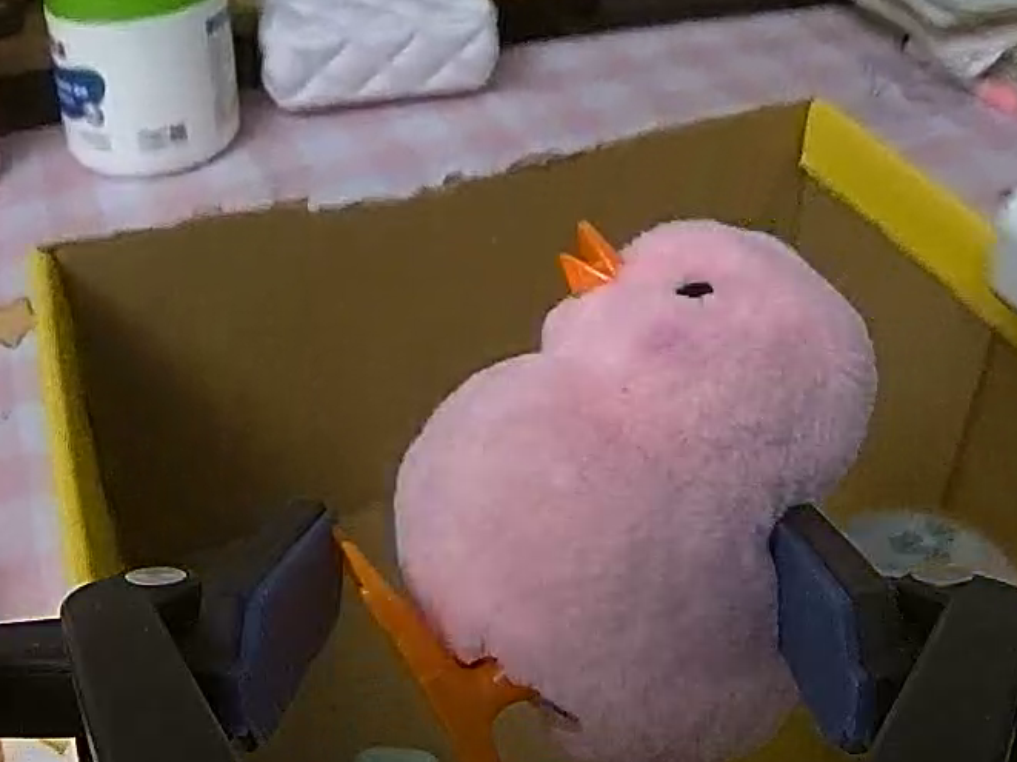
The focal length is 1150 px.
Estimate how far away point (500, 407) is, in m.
0.139
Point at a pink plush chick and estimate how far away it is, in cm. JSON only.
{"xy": [633, 479], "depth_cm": 13.0}
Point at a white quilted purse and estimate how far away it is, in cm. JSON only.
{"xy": [379, 33], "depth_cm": 58.8}
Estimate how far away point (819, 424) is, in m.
0.137
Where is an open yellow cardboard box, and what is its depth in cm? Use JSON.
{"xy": [879, 163], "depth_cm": 33.5}
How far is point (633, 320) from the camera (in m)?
0.140
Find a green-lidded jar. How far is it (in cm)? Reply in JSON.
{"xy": [140, 56], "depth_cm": 51.0}
